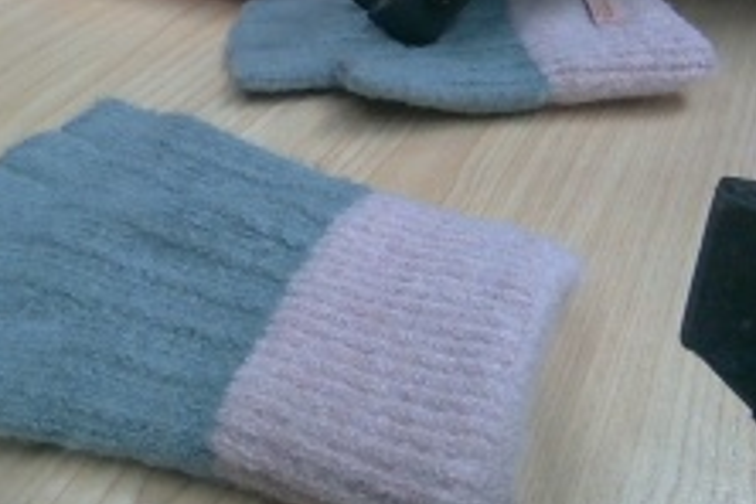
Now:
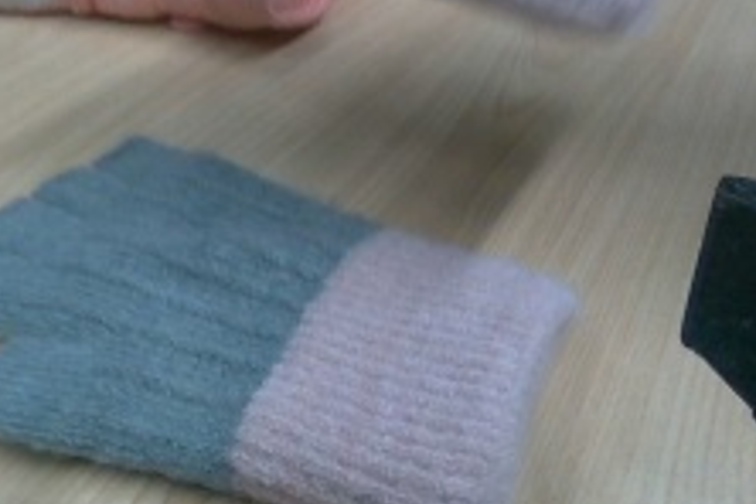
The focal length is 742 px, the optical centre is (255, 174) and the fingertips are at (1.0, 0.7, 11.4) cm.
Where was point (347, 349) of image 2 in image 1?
[336, 322]
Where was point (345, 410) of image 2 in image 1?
[336, 388]
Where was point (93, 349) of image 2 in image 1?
[61, 325]
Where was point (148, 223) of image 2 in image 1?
[120, 189]
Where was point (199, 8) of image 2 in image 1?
out of view
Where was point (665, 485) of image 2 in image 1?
[676, 460]
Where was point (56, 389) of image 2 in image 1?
[21, 370]
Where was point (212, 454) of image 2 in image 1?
[192, 438]
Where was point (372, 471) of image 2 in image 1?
[366, 455]
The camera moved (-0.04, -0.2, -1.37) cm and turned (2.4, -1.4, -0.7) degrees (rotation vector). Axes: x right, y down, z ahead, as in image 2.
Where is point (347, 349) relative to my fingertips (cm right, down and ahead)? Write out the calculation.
Match in image 1: (336, 322)
Lens distortion: small
With the camera's turn undone = (336, 322) rotated by (-2.4, 1.4, 0.7) degrees = (353, 356)
Shift in y = 356 - 349 = 7 px, too small to triangulate
Estimated depth ≈ 16.1 cm
Right of the camera = (x - centre x) × depth / focal length = (347 - 255) × 16.1 / 742 = 2.0 cm
Down from the camera = (y - centre y) × depth / focal length = (349 - 174) × 16.1 / 742 = 3.8 cm
From the fingertips = (right, down, depth) - fingertips = (2.0, 3.8, 16.1) - (1.0, 0.7, 11.4) = (1.0, 3.1, 4.7) cm
Is that point where the fingertips would close? no
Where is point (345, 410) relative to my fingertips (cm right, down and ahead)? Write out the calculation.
Match in image 1: (336, 388)
Lens distortion: small
With the camera's turn undone = (336, 388) rotated by (-2.4, 1.4, 0.7) degrees = (353, 424)
Shift in y = 424 - 410 = 14 px
Pixels from centre = 424 - 174 = 250 px
Depth = (focal length × move down - pixels from centre × move ahead) / shift = (742 × (-0.2) - 250 × (-1.37)) / 14 = (-148.4 - (-342.5)) / 14 = 194.1 / 14 = 13.9 cm
Right of the camera = (x - centre x) × depth / focal length = (345 - 255) × 13.9 / 742 = 1.7 cm
Down from the camera = (y - centre y) × depth / focal length = (410 - 174) × 13.9 / 742 = 4.4 cm
From the fingertips = (right, down, depth) - fingertips = (1.7, 4.4, 13.9) - (1.0, 0.7, 11.4) = (0.7, 3.7, 2.5) cm
Is that point where the fingertips would close? no
